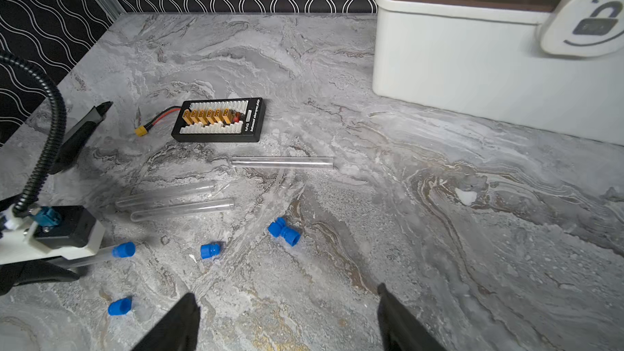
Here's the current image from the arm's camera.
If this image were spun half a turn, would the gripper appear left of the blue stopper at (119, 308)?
Yes
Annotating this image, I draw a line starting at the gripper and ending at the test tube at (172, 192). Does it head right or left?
Left
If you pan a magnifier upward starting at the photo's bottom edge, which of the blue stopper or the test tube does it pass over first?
The blue stopper
